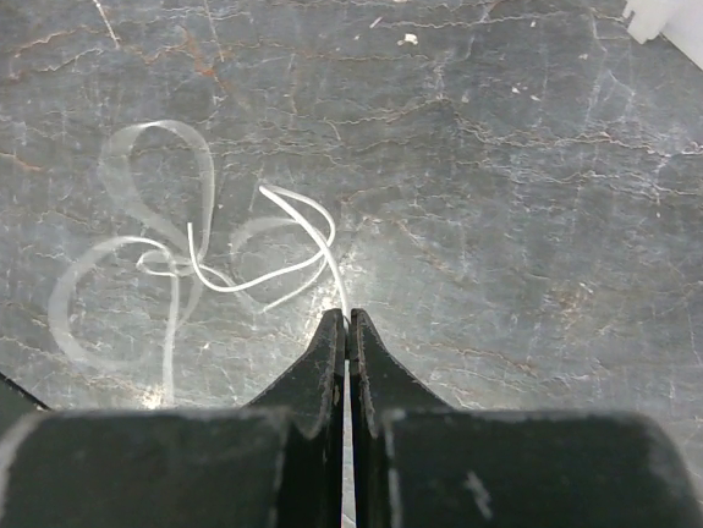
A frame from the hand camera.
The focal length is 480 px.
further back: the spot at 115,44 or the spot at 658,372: the spot at 115,44
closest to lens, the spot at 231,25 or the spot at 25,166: the spot at 231,25
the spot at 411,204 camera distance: 27.0 cm
